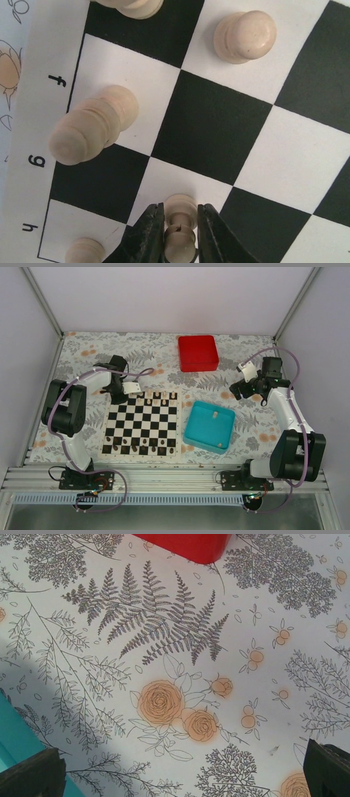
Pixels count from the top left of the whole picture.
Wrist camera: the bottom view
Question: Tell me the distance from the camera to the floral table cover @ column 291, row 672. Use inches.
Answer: 10 inches

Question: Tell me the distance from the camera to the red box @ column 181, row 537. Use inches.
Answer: 10 inches

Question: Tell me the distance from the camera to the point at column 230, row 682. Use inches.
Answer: 9 inches

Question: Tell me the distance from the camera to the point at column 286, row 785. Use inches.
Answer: 9 inches

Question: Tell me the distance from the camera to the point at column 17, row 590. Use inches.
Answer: 10 inches

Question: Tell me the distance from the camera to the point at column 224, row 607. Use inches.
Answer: 10 inches

